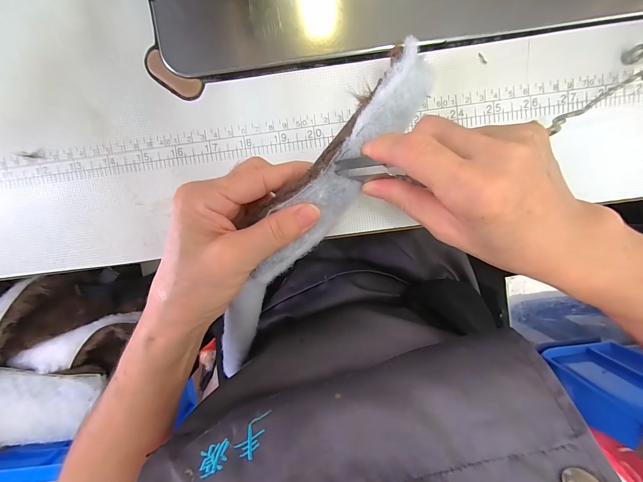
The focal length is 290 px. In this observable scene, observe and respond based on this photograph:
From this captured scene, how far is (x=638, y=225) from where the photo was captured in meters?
0.699

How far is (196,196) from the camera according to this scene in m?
0.152

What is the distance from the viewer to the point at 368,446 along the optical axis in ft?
0.499

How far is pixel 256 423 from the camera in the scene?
175mm

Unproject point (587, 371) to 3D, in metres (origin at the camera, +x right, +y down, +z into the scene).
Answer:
(0.406, 0.200, 0.446)

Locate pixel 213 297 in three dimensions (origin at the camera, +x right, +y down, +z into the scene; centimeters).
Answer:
(-5.8, 3.0, 15.6)

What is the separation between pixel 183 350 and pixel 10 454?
361 millimetres

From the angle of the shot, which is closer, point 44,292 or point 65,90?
point 65,90

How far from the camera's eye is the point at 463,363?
17.7 centimetres

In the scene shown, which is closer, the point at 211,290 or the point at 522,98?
the point at 211,290

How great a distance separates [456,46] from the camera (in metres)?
0.205

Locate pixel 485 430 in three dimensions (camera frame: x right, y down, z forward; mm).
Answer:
(83, 96, 148)

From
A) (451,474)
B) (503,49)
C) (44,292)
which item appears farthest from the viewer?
(44,292)

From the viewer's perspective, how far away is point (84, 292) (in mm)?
311

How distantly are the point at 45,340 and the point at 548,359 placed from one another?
2.259 feet

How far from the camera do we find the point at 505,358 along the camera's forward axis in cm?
17.6

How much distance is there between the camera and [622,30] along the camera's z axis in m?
0.203

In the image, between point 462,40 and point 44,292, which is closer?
point 462,40

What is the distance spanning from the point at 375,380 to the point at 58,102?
29.8 cm

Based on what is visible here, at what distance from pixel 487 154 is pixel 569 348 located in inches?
21.02

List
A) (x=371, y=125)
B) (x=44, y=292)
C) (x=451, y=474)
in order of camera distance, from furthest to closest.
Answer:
(x=44, y=292)
(x=371, y=125)
(x=451, y=474)

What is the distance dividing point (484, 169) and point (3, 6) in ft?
1.129
